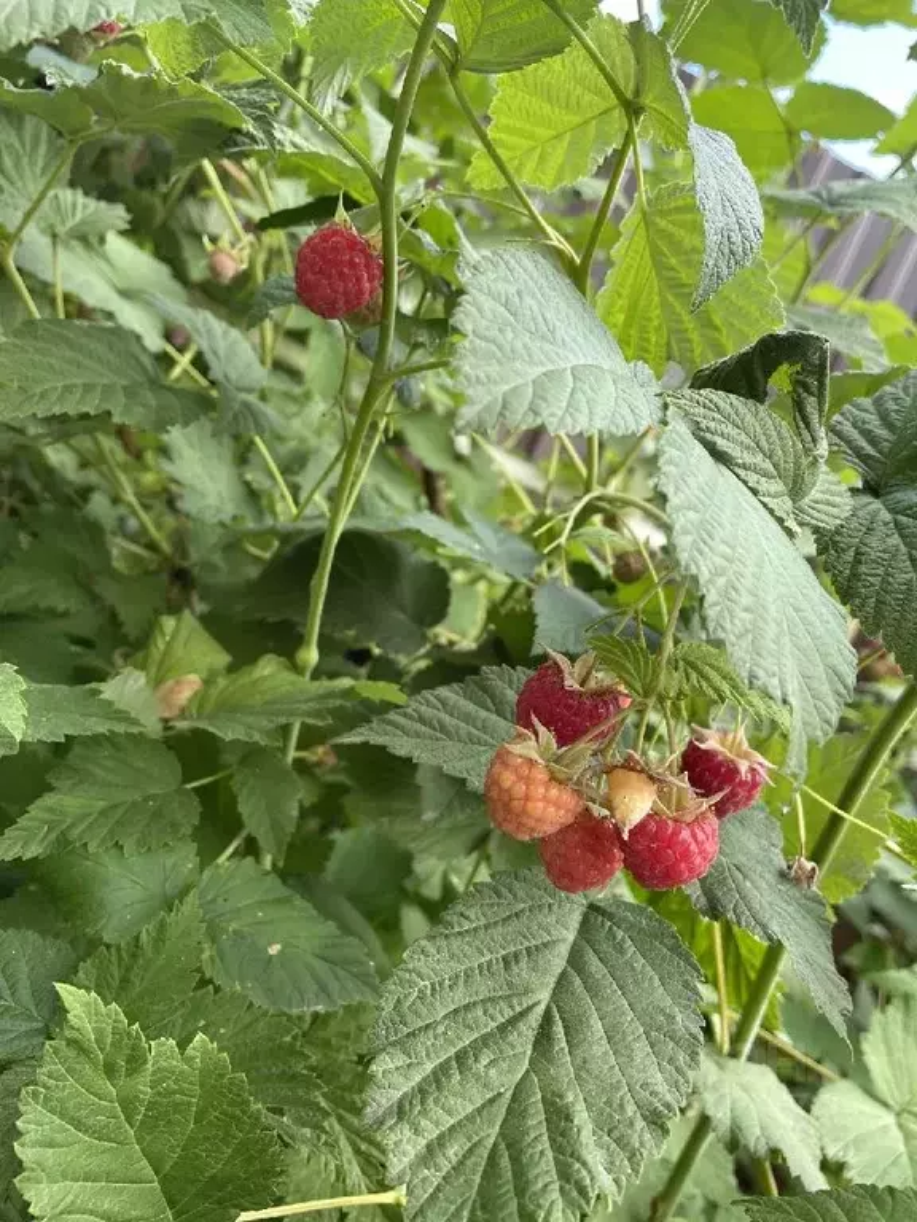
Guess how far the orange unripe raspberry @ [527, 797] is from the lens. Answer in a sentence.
Seen from the camera, the orange unripe raspberry @ [527, 797] lies at a depth of 29 cm.
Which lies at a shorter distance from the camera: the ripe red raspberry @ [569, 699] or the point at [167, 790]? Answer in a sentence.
Between the ripe red raspberry @ [569, 699] and the point at [167, 790], the one closer to the camera is the ripe red raspberry @ [569, 699].
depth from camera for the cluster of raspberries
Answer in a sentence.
In camera coordinates, the cluster of raspberries has a depth of 29 cm.
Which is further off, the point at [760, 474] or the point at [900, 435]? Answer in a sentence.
Given the point at [760, 474] and the point at [900, 435], the farther one from the lens is the point at [900, 435].
